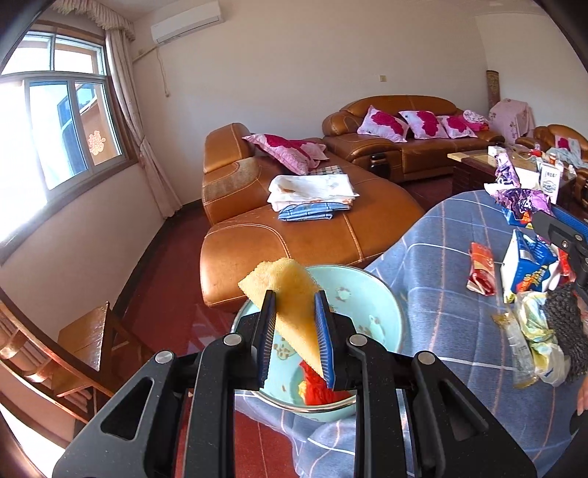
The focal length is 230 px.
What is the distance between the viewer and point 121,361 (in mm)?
697

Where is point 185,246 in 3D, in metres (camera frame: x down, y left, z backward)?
(0.048, 0.999, -1.920)

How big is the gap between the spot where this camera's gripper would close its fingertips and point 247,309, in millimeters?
204

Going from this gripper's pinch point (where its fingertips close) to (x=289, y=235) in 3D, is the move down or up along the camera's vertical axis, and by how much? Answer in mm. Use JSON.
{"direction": "up", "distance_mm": 58}

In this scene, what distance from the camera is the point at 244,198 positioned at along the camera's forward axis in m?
1.149

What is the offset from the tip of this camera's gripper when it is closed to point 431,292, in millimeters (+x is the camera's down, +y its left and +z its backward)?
(29, -170, -109)

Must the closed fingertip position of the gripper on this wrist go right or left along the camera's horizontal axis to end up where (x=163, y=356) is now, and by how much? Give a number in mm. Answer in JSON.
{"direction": "left", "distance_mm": 47}

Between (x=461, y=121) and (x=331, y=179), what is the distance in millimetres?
2401

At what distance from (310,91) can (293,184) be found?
1819 millimetres

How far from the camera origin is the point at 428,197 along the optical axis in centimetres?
166.9

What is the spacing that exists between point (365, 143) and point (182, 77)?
212.7 centimetres

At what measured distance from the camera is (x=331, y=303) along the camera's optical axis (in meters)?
0.388

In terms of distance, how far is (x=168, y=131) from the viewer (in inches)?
82.14

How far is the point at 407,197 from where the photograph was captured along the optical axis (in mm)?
946

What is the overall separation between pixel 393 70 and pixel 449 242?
10.085 feet

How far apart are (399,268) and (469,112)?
121.52 inches

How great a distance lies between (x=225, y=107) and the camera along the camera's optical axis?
2.130 meters

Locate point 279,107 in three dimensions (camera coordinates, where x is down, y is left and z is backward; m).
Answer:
(-1.519, 0.175, -2.252)

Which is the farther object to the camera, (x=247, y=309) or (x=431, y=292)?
(x=247, y=309)

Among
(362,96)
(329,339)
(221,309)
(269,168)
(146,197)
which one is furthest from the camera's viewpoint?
(362,96)

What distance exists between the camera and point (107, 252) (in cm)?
127.3

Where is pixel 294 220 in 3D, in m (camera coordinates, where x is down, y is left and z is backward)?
(-0.087, 0.000, -0.945)

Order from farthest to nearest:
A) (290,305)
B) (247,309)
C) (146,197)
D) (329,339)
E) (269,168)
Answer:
1. (146,197)
2. (269,168)
3. (247,309)
4. (290,305)
5. (329,339)

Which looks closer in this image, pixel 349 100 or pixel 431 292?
pixel 431 292

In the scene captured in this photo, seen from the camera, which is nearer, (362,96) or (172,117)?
(172,117)

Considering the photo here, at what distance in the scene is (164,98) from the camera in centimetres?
188.6

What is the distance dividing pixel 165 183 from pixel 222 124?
3.035ft
